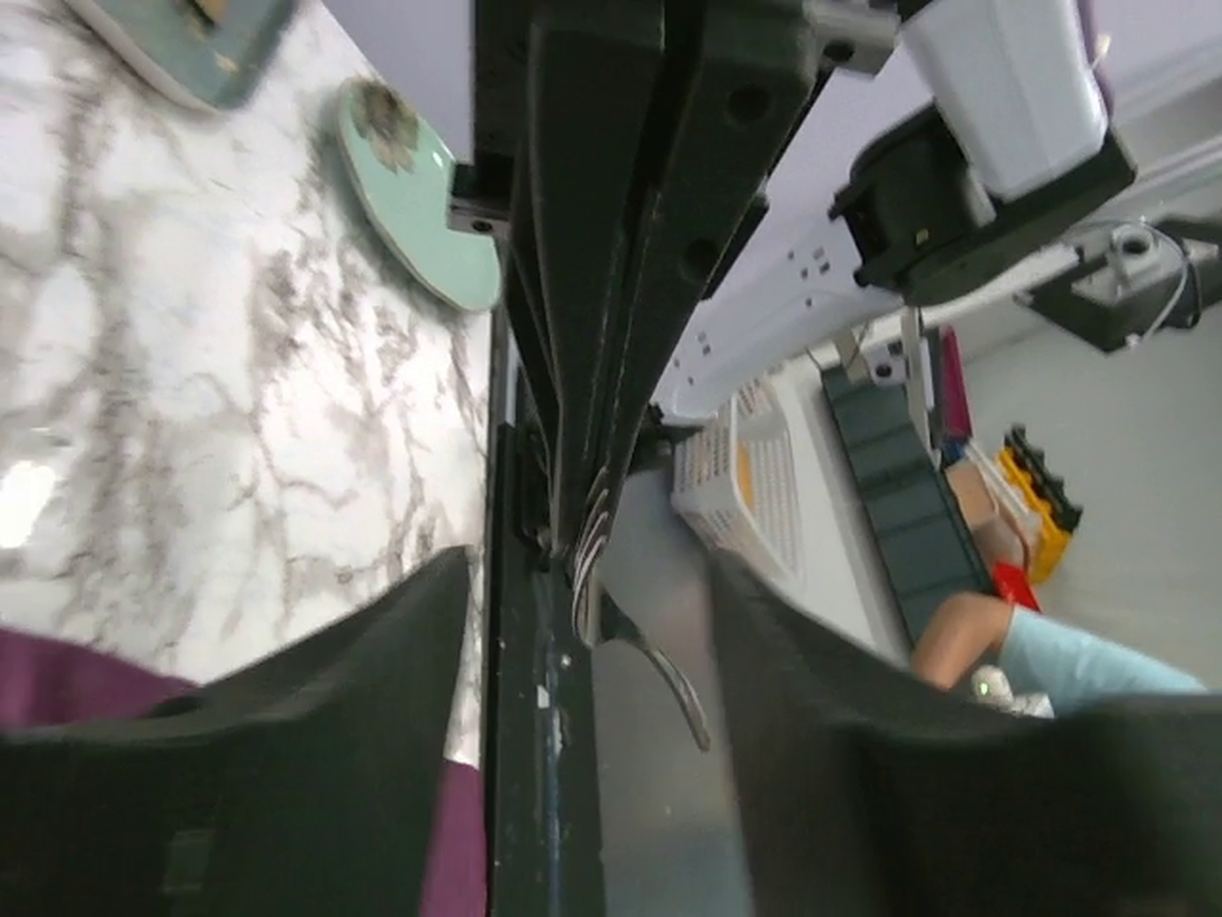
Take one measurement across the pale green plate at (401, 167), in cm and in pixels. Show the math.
Physical size ≈ 19.3 cm
Edges: (359, 80), (469, 310)
Apparent size = sqrt((469 - 359)^2 + (310 - 80)^2) = 255 px
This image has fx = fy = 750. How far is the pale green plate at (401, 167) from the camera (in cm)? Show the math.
Depth = focal length * physical size / apparent size = 750 * 19.3 / 255 = 56.8 cm
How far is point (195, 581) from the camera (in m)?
0.317
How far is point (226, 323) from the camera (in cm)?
38.5
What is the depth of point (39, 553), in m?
0.264
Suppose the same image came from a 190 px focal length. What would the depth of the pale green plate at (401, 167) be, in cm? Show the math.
Depth = focal length * physical size / apparent size = 190 * 19.3 / 255 = 14.4 cm
